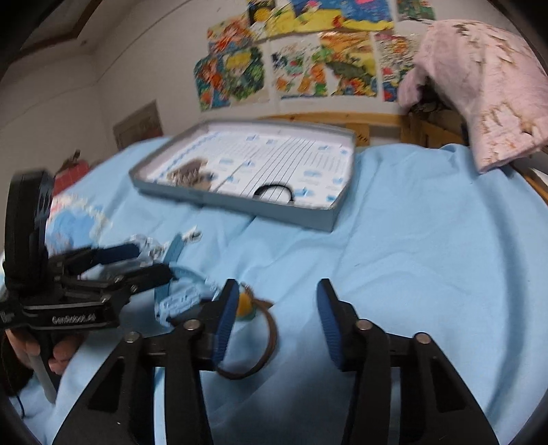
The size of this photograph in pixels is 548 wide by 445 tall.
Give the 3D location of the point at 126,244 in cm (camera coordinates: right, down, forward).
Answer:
(-15.7, 1.4, 18.2)

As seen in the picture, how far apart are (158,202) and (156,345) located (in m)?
0.287

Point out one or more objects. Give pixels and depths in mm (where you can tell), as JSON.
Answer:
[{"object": "yellow bead", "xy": [245, 302], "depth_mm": 135}, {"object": "brown cord bracelet", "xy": [270, 335]}, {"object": "watch", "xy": [181, 297], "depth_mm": 136}]

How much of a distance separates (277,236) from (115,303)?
0.159 m

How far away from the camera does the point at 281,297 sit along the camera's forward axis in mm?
143

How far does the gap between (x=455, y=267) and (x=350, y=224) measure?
115 millimetres

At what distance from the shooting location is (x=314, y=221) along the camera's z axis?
8.04 inches

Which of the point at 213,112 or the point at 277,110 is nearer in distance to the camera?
the point at 277,110

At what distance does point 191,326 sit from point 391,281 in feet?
0.365

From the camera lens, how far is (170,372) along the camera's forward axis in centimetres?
4.9

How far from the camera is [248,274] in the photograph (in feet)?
0.562

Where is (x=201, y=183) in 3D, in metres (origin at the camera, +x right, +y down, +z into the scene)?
(-0.100, -0.065, 0.270)

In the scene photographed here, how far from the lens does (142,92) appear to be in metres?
1.220

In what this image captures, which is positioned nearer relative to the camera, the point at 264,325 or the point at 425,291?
the point at 425,291

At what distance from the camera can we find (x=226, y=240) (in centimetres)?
22.2

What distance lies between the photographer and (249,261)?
0.616 ft

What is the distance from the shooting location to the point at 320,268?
0.509ft

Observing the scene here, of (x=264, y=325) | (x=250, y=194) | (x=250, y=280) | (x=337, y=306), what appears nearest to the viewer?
(x=337, y=306)
